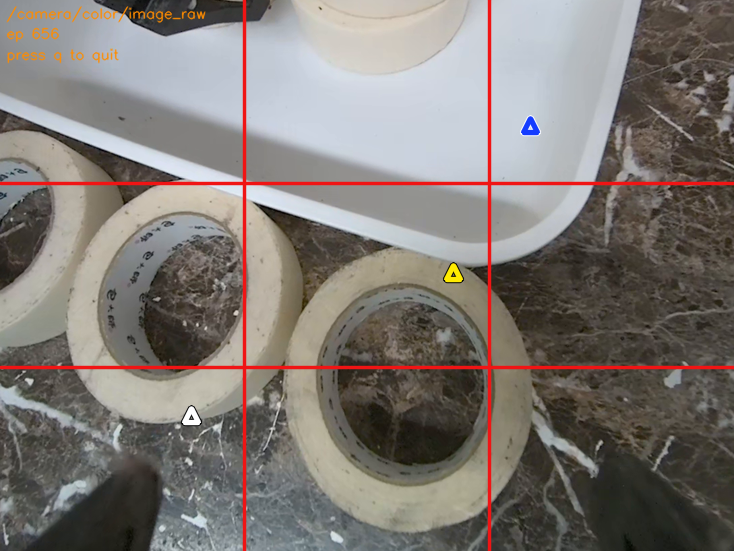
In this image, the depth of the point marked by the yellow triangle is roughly 22 cm.
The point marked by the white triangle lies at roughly 22 cm from the camera.
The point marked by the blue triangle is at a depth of 26 cm.
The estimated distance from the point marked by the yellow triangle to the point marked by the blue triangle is 11 cm.
